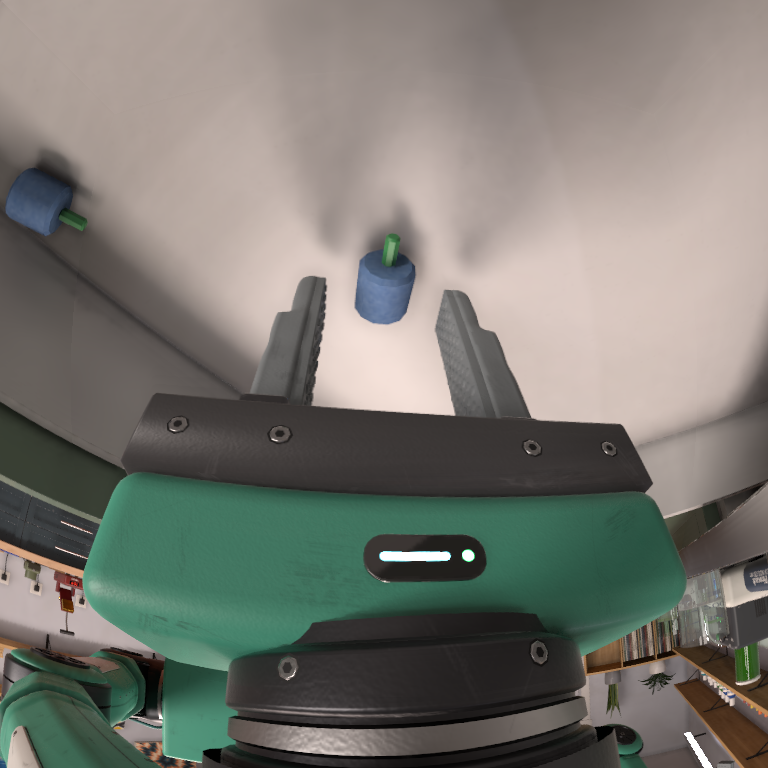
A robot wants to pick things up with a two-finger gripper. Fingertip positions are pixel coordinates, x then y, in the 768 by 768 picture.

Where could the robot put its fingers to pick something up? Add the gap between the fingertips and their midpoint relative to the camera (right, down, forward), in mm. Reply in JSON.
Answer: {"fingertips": [[332, 257], [438, 270]], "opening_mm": 46, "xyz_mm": [1, -51, 164]}

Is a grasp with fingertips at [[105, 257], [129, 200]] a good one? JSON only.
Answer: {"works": false, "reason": "misses"}

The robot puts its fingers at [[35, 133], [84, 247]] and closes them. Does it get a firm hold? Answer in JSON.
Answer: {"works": false, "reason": "blocked"}

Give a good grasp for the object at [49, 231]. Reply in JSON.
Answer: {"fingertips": [[7, 167], [112, 234]]}

